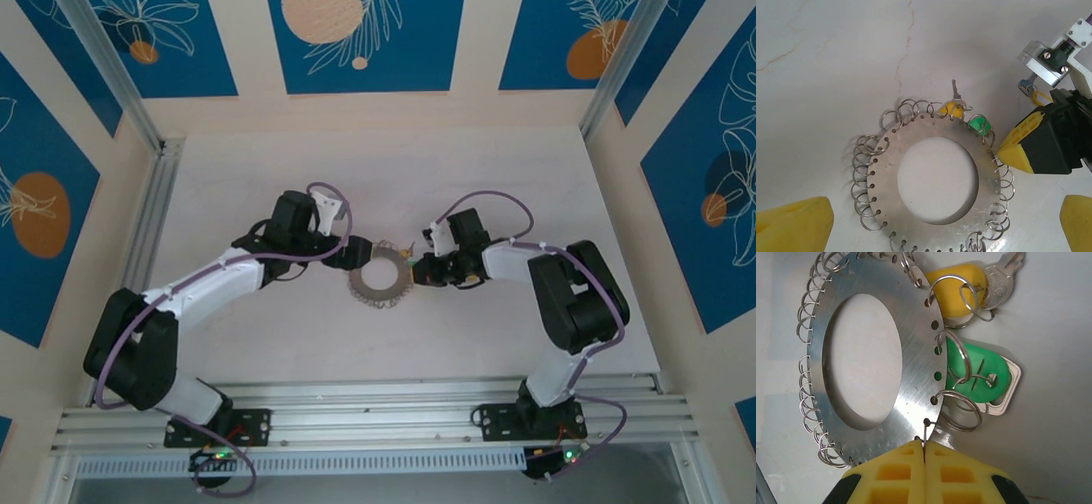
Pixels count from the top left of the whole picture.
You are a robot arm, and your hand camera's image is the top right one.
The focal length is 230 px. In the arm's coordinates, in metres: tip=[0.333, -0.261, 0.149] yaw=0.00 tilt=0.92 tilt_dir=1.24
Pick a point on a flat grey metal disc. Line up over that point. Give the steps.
Flat grey metal disc: at (885, 175)
Spot straight below the gripper: (890, 214)
Gap right in the picture ≈ -0.008 m
Gap up in the picture ≈ 0.033 m
Picture right, in the arm's axes = (cos(yaw), sin(yaw)) = (cos(0.00), sin(0.00)) = (1.000, 0.000)
Picture up, in the arm's axes = (-sin(yaw), cos(yaw)) = (0.000, 1.000)
Move = gap right × picture right + gap up × picture up = -0.008 × (1.000, 0.000) + 0.033 × (0.000, 1.000) = (-0.008, 0.033) m
Goal = tip + move = (0.333, -0.261) + (-0.008, 0.033) = (0.325, -0.228) m
Distance to move = √((-0.008)² + 0.033²) = 0.034 m
Lined up before moving (within 0.02 m)? 0.034 ≥ 0.02, so no
